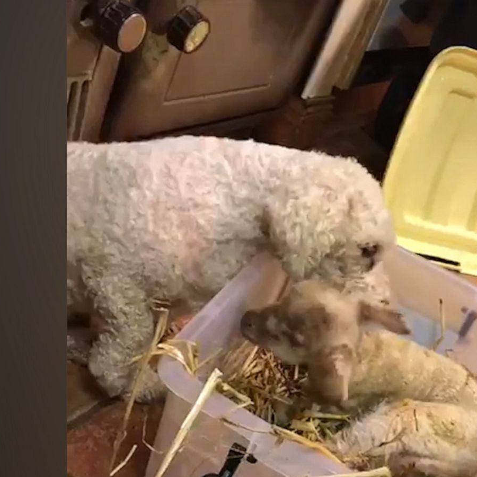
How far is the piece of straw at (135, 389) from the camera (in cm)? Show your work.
Edge pixels: (166, 308), (109, 475)
True span ≈ 15.3 cm
Apparent span = √((166 − 109)² + (475 − 308)²) = 176 px
Focal length ≈ 850 px
Distance from the camera = focal length × true span / apparent span = 850 × 15.3 / 176 = 73.9 cm
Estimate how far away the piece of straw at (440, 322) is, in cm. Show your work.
Edge pixels: (442, 298), (436, 349)
True span ≈ 5.0 cm
Apparent span = √((442 − 436)² + (349 − 298)²) = 51 px
Distance from the camera = focal length × true span / apparent span = 850 × 5.0 / 51 = 83.3 cm
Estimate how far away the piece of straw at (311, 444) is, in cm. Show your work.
Edge pixels: (273, 430), (338, 458)
True span ≈ 5.8 cm
Apparent span = √((338 − 273)² + (458 − 430)²) = 71 px
Distance from the camera = focal length × true span / apparent span = 850 × 5.8 / 71 = 69.4 cm
